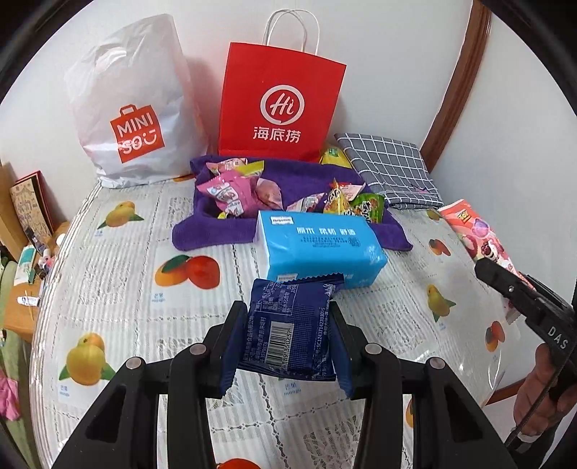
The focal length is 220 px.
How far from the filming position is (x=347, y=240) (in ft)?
0.854

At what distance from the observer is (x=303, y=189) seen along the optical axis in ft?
1.409

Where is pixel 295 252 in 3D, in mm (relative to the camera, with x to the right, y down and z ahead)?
(12, 2, 232)

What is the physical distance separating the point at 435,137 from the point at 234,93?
0.671 metres

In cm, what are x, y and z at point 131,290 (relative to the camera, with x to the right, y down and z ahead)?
(-18.2, 4.7, 21.5)

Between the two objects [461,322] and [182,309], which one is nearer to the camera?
[182,309]

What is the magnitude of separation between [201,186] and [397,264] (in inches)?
12.94

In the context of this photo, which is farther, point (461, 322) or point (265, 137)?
point (265, 137)

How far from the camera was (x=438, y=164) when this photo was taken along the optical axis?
615mm

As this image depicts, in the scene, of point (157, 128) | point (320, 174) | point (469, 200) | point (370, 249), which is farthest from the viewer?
point (469, 200)

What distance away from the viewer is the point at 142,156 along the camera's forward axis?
0.307 metres

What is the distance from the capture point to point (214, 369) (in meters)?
0.069

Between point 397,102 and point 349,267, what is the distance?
57.3cm

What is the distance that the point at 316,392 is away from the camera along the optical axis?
18.3cm

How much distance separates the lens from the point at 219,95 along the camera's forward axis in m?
0.387

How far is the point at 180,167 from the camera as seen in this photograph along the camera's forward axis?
1.221ft

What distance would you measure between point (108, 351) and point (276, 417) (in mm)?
184

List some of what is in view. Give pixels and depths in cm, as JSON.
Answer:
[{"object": "white Miniso bag", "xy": [133, 108], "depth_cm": 23.8}, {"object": "purple cloth", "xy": [212, 231], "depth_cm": 27.6}, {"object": "dark blue snack packet", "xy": [290, 332], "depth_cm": 10.3}, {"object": "blue tissue pack", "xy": [321, 249], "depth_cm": 24.1}, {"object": "red paper bag", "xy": [281, 104], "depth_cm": 35.2}]
